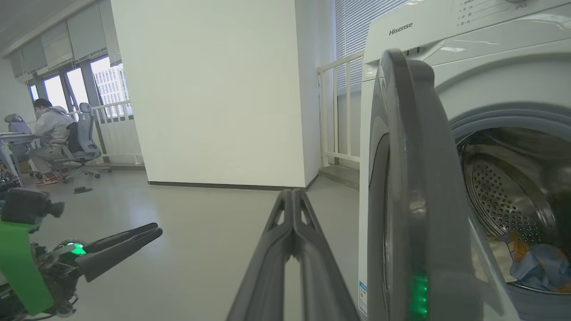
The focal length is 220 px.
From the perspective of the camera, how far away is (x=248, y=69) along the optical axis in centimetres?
154.2

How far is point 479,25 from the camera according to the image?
28.7 cm

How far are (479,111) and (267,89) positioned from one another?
1381mm

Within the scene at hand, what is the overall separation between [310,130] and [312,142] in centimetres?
10.7

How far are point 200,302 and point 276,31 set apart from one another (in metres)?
1.52

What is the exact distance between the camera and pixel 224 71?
1586 millimetres

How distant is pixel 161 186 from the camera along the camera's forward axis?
2062 millimetres

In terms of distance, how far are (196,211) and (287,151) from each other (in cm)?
76.5

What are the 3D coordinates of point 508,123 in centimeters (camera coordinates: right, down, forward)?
(30.2, -5.0, 27.9)

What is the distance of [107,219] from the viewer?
1420 mm

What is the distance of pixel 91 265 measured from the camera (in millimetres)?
204

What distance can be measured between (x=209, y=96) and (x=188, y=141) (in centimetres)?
44.1

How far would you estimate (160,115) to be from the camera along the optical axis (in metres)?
1.85

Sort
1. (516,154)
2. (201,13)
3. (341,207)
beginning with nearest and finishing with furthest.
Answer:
(516,154) < (341,207) < (201,13)

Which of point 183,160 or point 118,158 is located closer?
point 183,160

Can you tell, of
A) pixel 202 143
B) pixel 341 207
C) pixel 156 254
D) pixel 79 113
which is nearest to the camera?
pixel 156 254

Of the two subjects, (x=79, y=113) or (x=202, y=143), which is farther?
(x=79, y=113)

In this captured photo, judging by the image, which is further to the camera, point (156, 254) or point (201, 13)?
point (201, 13)

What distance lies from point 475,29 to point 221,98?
1589 mm

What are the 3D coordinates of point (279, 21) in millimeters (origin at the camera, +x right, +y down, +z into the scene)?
(-32, -901, 1387)

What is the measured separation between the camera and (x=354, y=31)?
4.793 feet

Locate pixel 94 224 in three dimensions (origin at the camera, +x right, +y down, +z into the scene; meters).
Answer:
(-1.231, 0.415, 1.358)

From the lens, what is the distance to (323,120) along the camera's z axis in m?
1.75
